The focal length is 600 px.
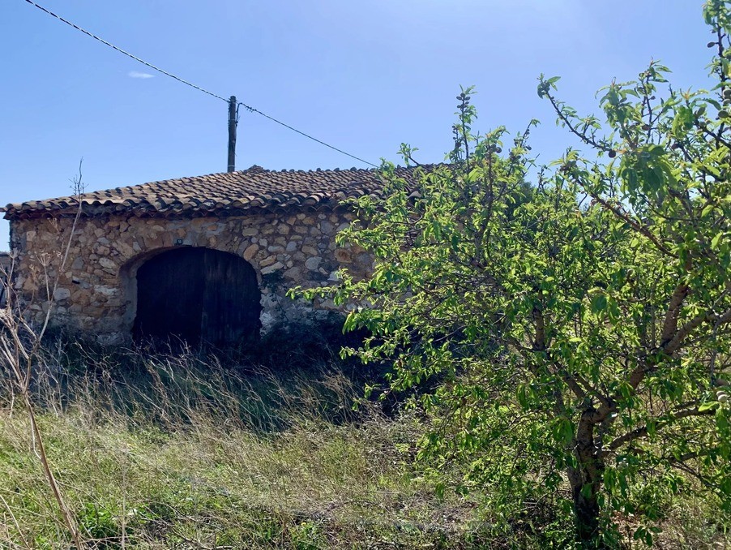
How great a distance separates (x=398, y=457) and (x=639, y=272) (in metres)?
2.51

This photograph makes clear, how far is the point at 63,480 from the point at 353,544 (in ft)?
6.79

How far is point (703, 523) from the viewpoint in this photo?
3000mm

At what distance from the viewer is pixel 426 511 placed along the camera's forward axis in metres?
3.44

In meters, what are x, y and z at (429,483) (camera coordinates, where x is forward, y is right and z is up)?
(3.73, 0.40, -1.30)

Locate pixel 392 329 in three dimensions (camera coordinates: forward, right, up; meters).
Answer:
(3.24, 0.15, -0.30)

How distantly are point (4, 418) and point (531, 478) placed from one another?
13.4ft

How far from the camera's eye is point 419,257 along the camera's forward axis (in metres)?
3.05

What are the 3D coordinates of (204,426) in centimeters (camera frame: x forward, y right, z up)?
(452, -121, -114)

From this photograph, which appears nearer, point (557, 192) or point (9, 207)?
point (557, 192)

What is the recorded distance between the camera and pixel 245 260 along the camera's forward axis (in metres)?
8.71

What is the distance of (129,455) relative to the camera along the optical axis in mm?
4312

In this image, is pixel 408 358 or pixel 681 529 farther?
pixel 408 358

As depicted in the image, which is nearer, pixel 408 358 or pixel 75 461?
pixel 408 358

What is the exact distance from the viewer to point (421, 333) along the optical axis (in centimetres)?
342

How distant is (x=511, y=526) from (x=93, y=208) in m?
7.70

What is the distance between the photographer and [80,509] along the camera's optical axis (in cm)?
358

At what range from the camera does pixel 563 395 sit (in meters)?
3.22

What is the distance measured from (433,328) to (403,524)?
1.09 meters

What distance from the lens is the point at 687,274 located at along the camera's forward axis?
2.30 m

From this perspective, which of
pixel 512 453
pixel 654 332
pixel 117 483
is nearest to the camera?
pixel 654 332

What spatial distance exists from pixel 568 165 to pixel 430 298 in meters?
1.14

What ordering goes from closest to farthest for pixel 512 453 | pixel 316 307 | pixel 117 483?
pixel 512 453
pixel 117 483
pixel 316 307
